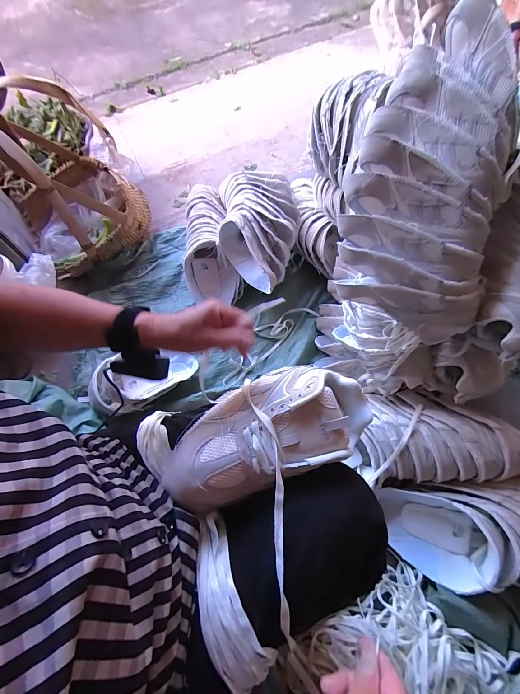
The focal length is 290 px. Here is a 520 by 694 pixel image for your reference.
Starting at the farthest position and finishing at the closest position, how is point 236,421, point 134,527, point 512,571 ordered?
point 512,571
point 236,421
point 134,527

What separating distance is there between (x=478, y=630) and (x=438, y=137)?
0.833 m

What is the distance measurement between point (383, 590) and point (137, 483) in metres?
0.606

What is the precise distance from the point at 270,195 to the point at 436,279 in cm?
61.1

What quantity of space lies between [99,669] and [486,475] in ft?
2.169

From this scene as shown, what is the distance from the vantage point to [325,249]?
3.014 ft

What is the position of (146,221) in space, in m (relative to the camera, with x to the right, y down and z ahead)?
(-0.397, -0.436, 1.019)

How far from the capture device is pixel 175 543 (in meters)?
0.312

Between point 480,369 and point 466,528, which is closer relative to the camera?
point 480,369

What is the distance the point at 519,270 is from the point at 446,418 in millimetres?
291

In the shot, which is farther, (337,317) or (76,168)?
(76,168)

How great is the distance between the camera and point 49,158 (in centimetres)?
109.9

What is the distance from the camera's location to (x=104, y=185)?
1054 millimetres

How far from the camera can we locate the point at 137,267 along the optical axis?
1.036m

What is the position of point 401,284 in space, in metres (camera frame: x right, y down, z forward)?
(0.223, -0.099, 0.462)

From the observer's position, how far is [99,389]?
0.746 meters

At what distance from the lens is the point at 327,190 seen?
802 millimetres

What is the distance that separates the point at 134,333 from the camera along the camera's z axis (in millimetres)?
338

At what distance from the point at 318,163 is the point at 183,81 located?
1744mm

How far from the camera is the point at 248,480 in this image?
341 mm

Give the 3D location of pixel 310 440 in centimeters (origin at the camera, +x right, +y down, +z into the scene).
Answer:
(5.7, 10.6, 33.2)

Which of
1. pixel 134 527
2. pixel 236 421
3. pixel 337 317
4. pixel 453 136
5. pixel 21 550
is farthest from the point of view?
pixel 337 317

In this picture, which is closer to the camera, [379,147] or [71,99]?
[379,147]
